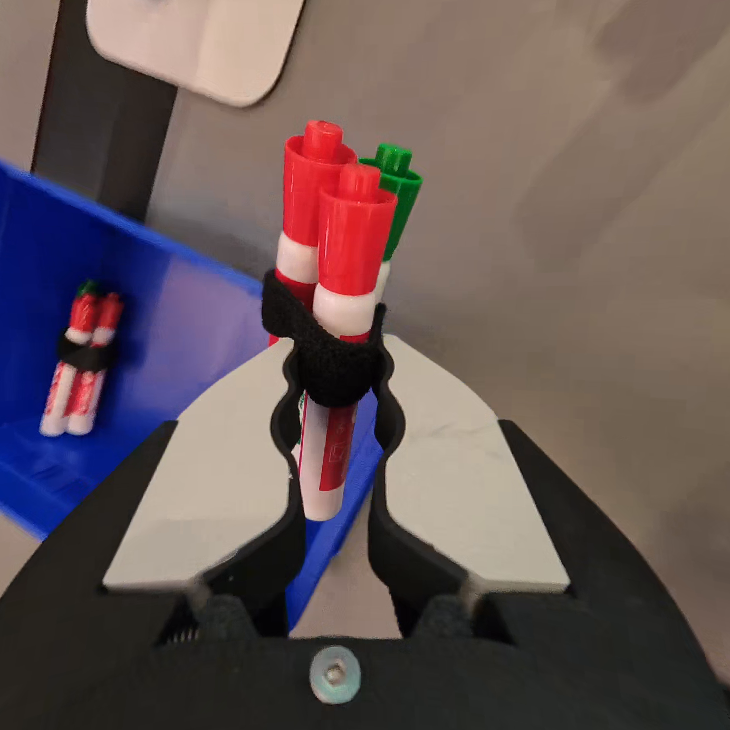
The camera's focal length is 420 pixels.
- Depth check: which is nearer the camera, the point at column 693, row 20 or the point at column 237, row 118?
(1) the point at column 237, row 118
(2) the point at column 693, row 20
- 2
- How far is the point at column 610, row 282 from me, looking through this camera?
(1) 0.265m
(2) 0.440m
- 1
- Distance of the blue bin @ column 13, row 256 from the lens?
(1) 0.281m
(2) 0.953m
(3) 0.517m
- 1
